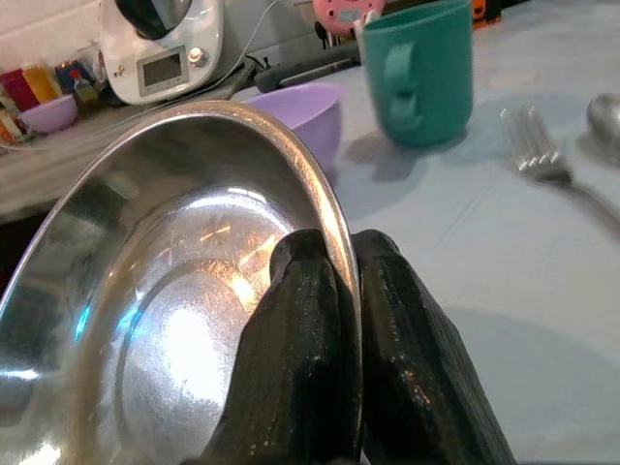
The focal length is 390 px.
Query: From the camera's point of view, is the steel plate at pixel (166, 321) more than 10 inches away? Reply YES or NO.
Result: NO.
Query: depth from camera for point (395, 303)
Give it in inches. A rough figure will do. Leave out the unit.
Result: 3
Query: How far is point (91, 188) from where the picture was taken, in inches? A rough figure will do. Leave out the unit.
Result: 6
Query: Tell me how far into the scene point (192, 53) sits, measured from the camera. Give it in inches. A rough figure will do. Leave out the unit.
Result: 31
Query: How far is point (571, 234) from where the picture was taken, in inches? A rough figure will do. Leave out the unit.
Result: 7
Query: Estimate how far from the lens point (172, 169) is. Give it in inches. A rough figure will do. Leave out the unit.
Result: 6
